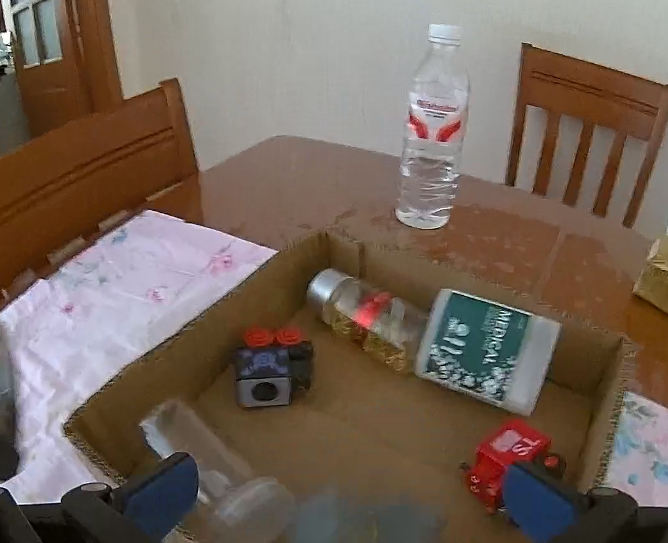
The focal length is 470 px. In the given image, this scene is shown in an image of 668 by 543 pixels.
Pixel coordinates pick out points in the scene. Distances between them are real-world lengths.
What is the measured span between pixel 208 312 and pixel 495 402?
0.626ft

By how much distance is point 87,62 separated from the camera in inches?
68.64

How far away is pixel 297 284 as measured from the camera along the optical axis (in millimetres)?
371

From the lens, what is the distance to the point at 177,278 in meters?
0.44

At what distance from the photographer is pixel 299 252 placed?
36.2 centimetres

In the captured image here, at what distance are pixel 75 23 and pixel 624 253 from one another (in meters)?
2.14

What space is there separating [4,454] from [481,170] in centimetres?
131.5

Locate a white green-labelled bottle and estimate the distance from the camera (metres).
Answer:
(487, 356), 0.281 metres

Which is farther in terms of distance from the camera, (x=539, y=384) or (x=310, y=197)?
(x=310, y=197)

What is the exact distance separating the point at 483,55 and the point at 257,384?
1124 mm

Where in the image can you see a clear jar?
[215, 473]

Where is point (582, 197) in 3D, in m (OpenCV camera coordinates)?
(0.623, -0.210, 1.084)

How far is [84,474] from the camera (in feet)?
0.89

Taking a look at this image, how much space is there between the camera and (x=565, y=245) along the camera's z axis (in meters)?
0.49

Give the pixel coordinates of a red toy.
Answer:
(509,451)

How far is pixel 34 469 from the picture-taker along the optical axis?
27.0cm

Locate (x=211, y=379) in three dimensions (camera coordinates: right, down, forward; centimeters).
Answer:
(-8.6, 7.2, 31.6)

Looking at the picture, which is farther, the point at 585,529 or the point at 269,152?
the point at 269,152

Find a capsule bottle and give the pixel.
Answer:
[361,312]

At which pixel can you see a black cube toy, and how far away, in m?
[269,368], 0.288 m

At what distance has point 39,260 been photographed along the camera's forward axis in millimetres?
538

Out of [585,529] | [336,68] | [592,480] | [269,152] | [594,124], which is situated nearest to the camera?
[585,529]
